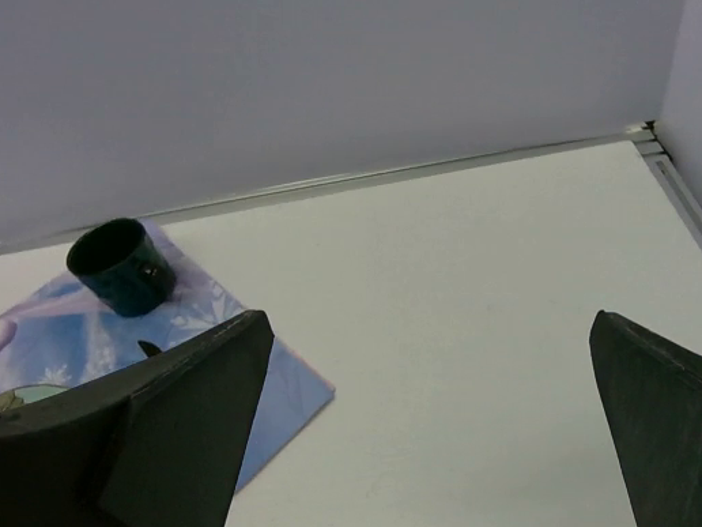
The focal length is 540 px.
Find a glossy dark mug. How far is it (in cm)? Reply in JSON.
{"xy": [127, 277], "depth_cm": 58.8}
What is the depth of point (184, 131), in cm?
68.5
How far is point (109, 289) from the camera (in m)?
0.588
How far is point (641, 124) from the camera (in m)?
0.766
